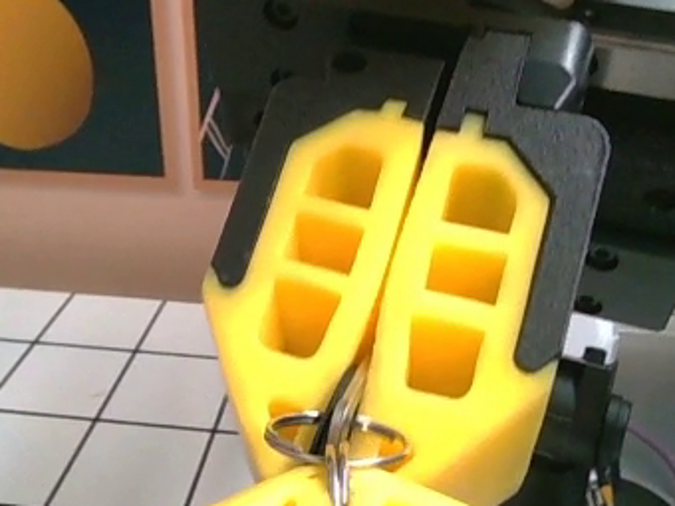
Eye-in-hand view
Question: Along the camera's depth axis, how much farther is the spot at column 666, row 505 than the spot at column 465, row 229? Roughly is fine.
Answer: 18 inches

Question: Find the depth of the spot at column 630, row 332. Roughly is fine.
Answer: 31 inches

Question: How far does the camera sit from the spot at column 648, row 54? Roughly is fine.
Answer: 5 inches

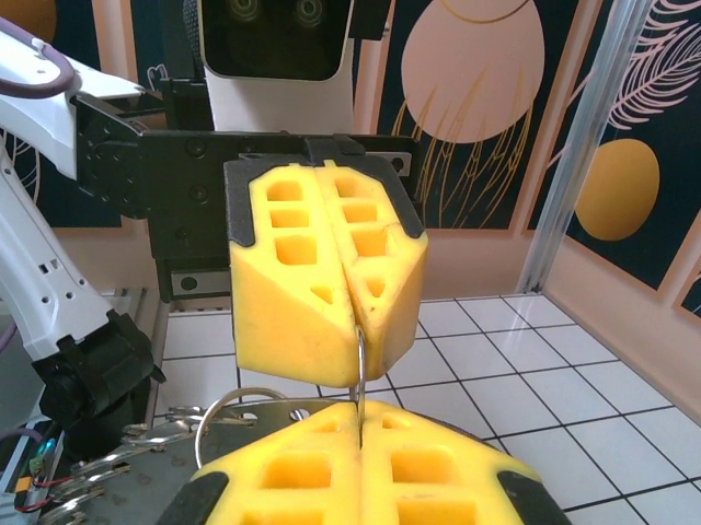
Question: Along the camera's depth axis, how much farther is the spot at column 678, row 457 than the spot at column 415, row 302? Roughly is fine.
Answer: 17 inches

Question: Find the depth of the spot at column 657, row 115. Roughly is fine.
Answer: 27 inches

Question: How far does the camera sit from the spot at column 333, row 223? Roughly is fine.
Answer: 4 inches

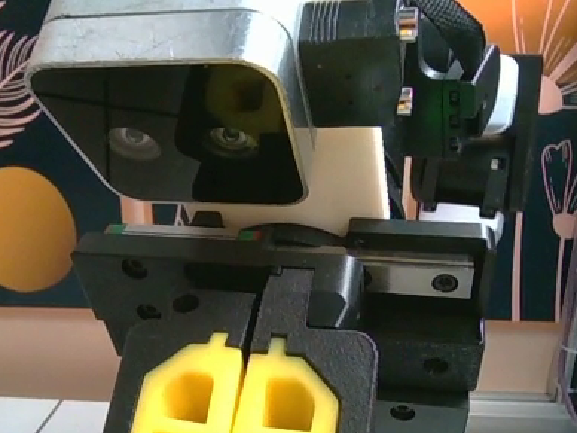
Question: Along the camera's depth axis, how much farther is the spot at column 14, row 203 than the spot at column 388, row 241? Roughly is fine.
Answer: 26 inches

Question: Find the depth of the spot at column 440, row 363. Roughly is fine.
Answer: 6 inches

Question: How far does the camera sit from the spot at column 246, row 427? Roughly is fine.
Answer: 4 inches

